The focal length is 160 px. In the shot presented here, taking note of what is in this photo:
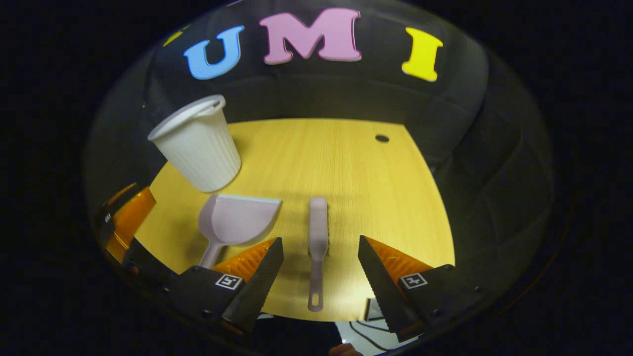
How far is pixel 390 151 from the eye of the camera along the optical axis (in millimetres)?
444

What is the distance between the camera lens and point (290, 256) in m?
0.253

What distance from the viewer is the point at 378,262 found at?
0.093 meters

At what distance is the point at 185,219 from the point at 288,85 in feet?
1.802

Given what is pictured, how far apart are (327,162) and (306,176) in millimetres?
75

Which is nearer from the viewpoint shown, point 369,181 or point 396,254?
point 396,254

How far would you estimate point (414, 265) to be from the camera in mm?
79

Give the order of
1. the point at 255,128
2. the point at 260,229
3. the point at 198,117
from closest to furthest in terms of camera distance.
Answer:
the point at 198,117 < the point at 260,229 < the point at 255,128

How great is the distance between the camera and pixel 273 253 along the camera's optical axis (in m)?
0.117

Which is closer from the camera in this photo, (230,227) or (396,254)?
(396,254)

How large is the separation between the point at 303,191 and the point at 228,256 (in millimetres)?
226

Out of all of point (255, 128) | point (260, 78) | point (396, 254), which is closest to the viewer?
point (396, 254)

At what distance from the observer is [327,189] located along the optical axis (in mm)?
352

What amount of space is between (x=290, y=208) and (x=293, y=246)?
0.297 feet

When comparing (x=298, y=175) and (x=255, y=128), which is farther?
(x=255, y=128)

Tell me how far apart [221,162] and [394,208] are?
401 mm

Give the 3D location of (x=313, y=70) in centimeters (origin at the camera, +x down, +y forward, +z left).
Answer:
(-40.9, 39.2, 1.3)

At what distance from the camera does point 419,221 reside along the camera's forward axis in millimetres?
290

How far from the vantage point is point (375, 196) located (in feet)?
1.122

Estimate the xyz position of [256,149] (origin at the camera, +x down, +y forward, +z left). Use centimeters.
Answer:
(-11.1, 44.3, 18.2)

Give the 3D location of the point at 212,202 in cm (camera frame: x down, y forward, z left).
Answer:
(5.4, 30.8, 24.3)

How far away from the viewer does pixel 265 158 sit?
0.415 metres

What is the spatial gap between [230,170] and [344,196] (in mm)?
278
